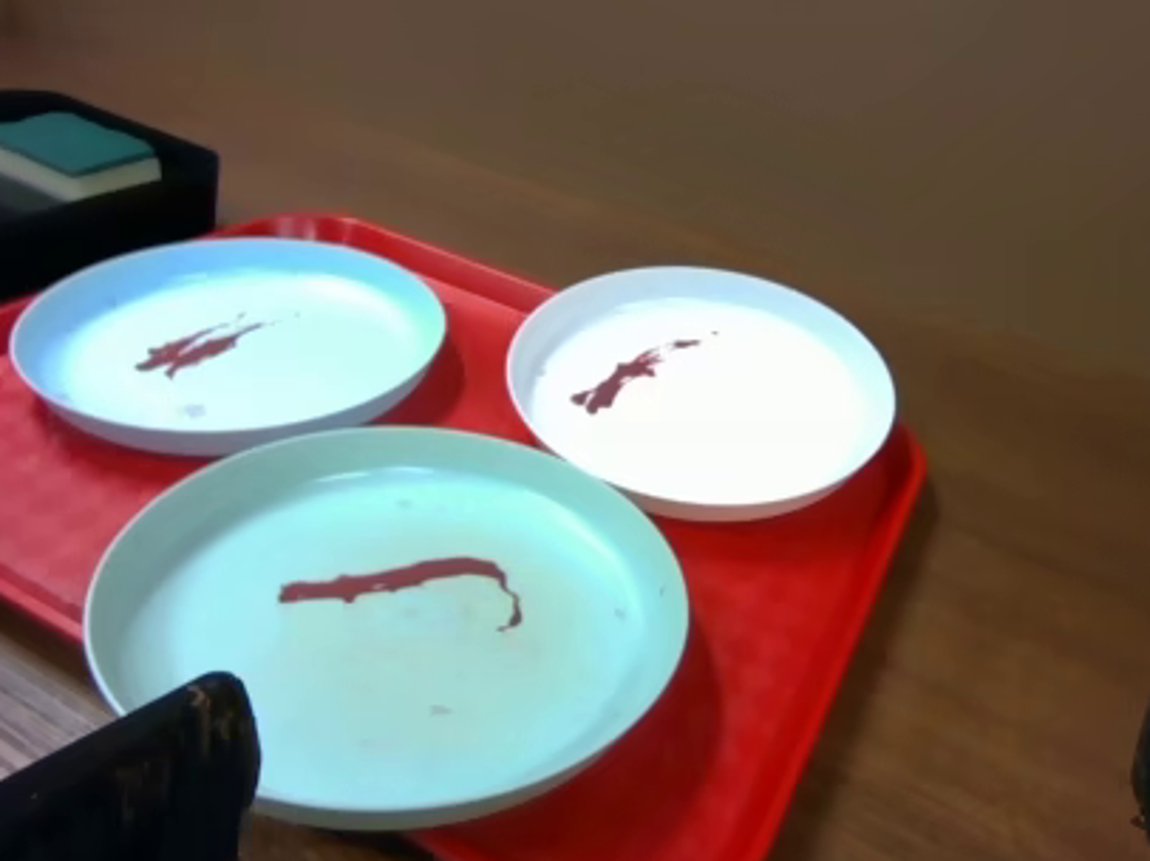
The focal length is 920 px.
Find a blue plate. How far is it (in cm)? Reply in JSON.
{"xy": [386, 621], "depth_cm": 30.7}
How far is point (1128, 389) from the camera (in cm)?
56.5
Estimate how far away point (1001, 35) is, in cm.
53.3
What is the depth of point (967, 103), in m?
0.557
